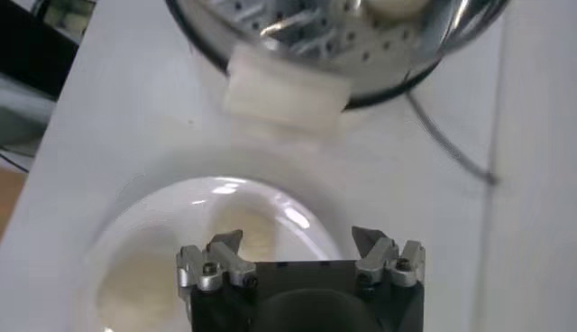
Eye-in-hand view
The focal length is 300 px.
Distance from the spot at 529,104 to the steamer @ 361,45? Report lengths in metres. Tell me briefly.
I'd say 0.371 meters.
What's the camera's distance to the steamer @ 361,45? Report lengths in metres. Tell me briefly.
The depth is 0.272 meters.
Give the 3D distance separating the spot at 163,186 and the white side handle @ 287,90. Report lengths in metres. Tell me briefly.
Looks like 0.237 meters.
Say the depth of the spot at 474,210. Report lengths in metres. Tell me briefly.
0.424 meters.
what is distance of the white side handle @ 287,90 to the camera
Report lengths in metres. Tell me briefly.
0.200 meters or so.
